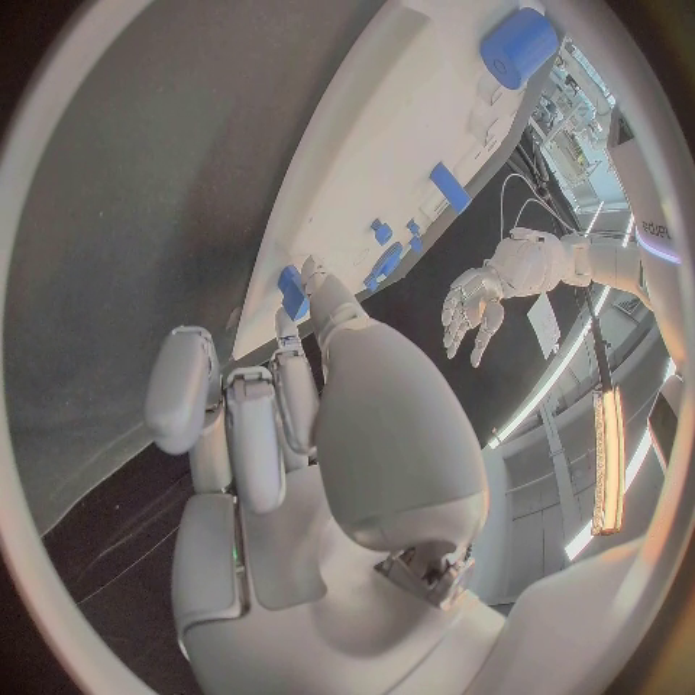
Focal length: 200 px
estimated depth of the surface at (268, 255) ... 10.3 centimetres.
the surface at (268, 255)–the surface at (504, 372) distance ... 137.9 centimetres.
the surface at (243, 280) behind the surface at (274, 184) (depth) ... 3.5 centimetres.
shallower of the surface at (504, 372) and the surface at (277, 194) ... The surface at (277, 194).
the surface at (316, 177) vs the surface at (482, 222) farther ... The surface at (482, 222).
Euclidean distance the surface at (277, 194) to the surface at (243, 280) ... 4.9 centimetres.
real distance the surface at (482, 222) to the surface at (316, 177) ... 94.9 centimetres.
